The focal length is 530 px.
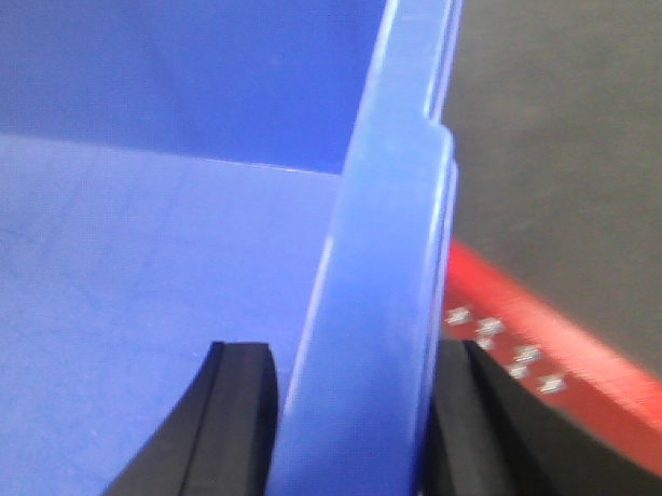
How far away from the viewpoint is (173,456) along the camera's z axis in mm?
78

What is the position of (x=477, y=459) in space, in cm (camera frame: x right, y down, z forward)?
(2.2, 3.2, 8.1)

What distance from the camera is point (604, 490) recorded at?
0.206 feet

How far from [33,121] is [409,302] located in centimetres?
30.9

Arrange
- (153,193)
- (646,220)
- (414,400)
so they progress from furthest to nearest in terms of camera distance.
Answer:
1. (646,220)
2. (153,193)
3. (414,400)

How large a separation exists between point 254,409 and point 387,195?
46mm

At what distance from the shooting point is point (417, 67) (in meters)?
0.12

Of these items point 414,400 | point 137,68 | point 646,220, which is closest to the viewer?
point 414,400

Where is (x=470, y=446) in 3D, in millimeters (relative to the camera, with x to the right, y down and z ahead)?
(21, 30, 83)

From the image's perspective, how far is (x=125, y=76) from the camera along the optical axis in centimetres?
26.6

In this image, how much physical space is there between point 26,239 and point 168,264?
91mm

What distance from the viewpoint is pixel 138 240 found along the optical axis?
293 millimetres

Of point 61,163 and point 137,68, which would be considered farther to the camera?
point 61,163

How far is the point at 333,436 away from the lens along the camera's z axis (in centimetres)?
8.4

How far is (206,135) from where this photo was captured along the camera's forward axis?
11.32 inches

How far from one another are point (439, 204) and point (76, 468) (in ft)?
0.78

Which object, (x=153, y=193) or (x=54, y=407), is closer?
(x=54, y=407)

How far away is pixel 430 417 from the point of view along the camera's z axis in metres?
0.09

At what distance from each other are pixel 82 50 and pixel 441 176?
0.23m

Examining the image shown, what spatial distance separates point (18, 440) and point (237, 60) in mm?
215

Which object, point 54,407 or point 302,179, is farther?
point 302,179

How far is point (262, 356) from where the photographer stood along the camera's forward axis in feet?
0.33

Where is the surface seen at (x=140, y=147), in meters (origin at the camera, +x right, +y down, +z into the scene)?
(-0.112, -0.059, 0.314)
